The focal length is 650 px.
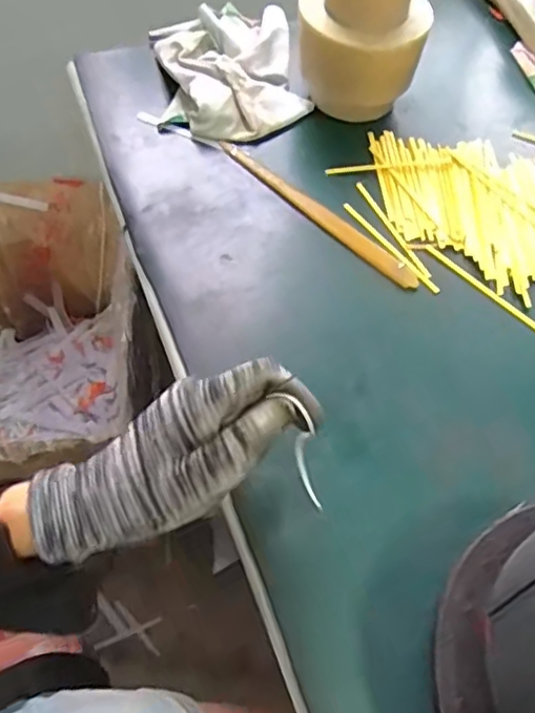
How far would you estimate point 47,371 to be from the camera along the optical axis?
1024 mm

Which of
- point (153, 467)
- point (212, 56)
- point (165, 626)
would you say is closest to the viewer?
point (153, 467)

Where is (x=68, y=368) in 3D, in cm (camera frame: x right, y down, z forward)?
(-30.7, 1.6, 102.5)

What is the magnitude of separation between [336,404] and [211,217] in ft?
0.62

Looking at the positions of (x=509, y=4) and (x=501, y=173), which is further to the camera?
(x=509, y=4)

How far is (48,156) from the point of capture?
5.141 feet

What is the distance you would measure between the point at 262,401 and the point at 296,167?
29.0 cm

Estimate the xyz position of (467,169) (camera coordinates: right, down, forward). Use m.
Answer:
(0.172, -0.161, 0.544)

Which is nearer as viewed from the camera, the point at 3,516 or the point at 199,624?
the point at 3,516

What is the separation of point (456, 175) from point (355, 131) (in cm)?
10.0

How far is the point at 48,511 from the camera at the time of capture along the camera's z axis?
32.1 cm

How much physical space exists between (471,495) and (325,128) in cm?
34.5

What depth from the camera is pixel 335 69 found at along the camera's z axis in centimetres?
51.8

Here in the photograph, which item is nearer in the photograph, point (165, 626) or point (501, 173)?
point (501, 173)

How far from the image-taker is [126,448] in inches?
12.73

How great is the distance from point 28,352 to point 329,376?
737 millimetres

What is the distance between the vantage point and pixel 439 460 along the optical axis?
417mm

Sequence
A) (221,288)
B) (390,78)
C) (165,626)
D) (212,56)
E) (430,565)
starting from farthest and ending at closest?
(165,626), (212,56), (390,78), (221,288), (430,565)

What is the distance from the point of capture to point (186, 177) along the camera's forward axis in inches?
21.17

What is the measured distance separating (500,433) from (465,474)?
4.1cm

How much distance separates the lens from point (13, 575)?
346 mm

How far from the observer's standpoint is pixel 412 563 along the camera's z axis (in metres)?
0.38

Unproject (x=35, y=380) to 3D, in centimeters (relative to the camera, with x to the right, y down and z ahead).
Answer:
(-35.5, 3.5, 101.5)
